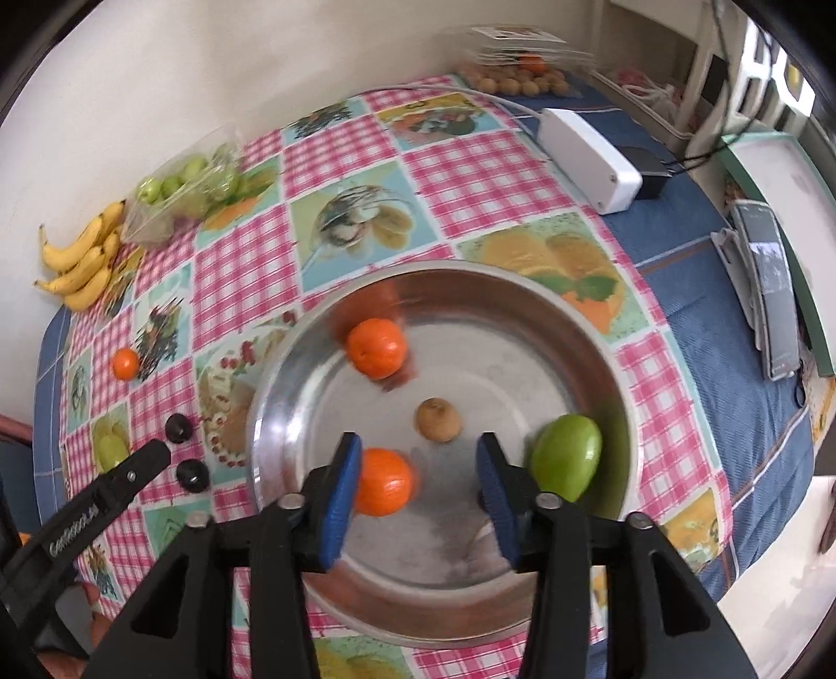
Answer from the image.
Which is nearer in depth, the green fruit at pixel (567, 457) or the white box at pixel (591, 157)?
=> The green fruit
Depth estimate for the small brown fruit at pixel (438, 419), please.
=> About 174mm
What's the actual width across the small brown fruit at pixel (438, 419)?
=> About 28mm
Tell me how far into the scene the orange tangerine at pixel (384, 482) sits, measured from the camera.
=> About 157mm
